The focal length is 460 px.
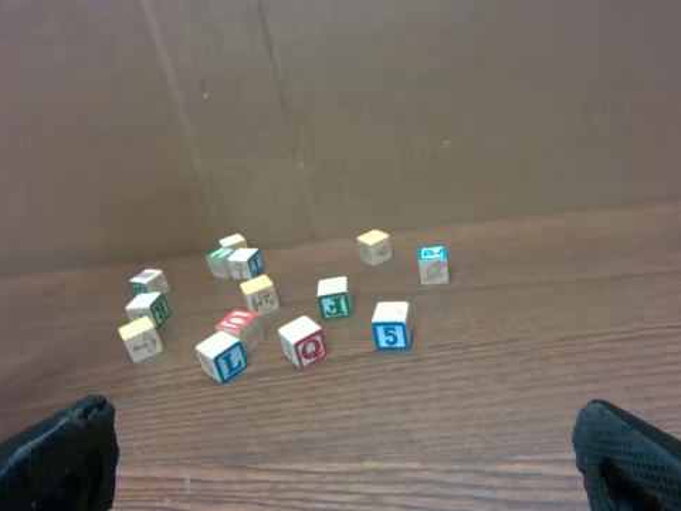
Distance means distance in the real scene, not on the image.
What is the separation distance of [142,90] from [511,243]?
1.651ft

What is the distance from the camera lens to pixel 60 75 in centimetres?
61.3

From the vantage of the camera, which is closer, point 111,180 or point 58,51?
point 58,51

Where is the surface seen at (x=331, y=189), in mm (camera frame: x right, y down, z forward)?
(-12, -89, 621)

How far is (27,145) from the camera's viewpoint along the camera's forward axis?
67.5 cm

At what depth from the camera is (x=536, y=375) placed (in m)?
0.34

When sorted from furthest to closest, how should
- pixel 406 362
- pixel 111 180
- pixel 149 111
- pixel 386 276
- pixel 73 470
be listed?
pixel 111 180 → pixel 149 111 → pixel 386 276 → pixel 406 362 → pixel 73 470

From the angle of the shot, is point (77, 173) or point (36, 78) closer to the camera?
point (36, 78)

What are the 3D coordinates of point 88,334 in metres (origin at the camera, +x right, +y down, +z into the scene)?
(-0.291, 0.091, 0.542)

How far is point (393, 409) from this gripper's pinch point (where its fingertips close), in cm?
26.2

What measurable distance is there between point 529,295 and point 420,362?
136mm

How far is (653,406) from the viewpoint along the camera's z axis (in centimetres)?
29.5

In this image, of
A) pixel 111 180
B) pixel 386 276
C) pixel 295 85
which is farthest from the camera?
pixel 111 180

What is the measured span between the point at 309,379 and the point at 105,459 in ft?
1.00

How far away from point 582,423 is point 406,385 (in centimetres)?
27.7

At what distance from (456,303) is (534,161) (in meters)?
0.23

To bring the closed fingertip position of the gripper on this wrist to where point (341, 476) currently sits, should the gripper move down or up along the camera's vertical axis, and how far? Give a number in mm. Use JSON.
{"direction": "down", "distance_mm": 109}

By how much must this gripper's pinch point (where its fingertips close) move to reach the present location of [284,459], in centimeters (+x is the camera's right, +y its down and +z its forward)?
(-4.2, 10.7, 22.6)

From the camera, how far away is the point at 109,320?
0.56 metres

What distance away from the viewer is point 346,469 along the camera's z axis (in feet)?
0.99

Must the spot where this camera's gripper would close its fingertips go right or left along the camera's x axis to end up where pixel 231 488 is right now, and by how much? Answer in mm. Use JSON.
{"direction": "left", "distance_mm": 75}

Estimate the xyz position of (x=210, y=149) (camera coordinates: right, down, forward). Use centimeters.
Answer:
(-17.3, -14.2, 62.2)

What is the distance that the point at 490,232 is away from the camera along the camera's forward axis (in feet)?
1.87

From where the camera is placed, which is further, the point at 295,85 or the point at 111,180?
the point at 111,180

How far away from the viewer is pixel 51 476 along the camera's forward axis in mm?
77

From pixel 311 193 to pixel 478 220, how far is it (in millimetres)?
227

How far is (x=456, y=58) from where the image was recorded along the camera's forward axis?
20.57 inches
